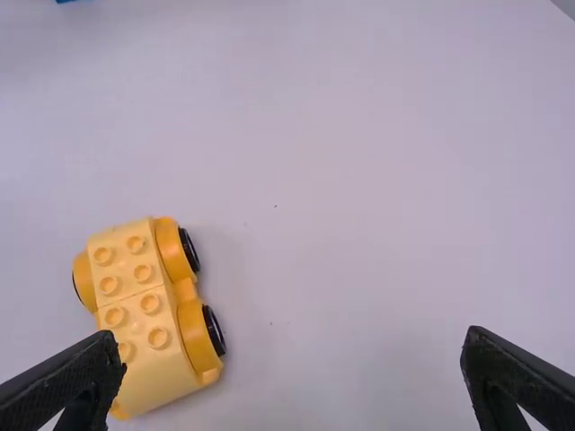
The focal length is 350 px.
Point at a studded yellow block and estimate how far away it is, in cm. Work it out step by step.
Pixel: (135, 276)
Endpoints: (123, 225), (174, 399)
Size in pixels = √((174 − 123)² + (399 − 225)²) = 181 px
Actual size ≈ 8.8 cm
Depth = focal length × actual size ÷ size in pixels = 350 × 8.8 ÷ 181 = 17.0 cm
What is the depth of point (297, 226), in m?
0.224
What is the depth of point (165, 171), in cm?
24.2
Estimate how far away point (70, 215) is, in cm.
22.7
